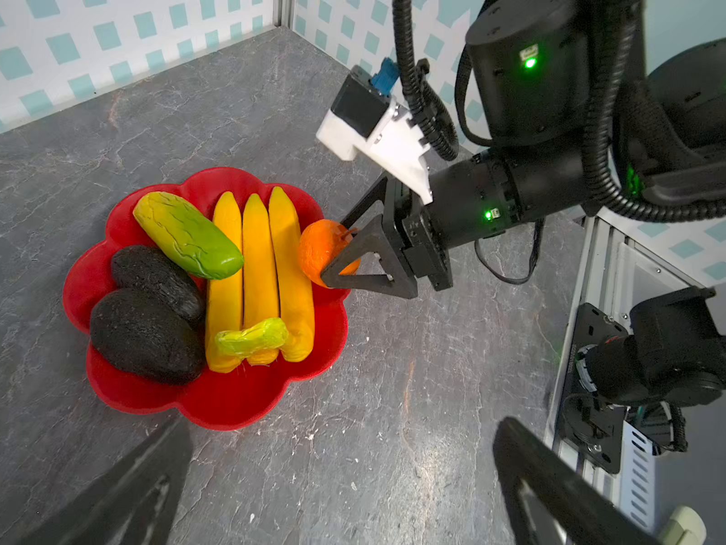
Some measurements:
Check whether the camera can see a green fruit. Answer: Yes.
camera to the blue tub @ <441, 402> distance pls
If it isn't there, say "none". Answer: none
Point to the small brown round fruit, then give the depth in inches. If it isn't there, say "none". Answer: none
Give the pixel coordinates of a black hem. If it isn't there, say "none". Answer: none
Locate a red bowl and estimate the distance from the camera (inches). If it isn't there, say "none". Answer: <226, 406>, 9.5 inches
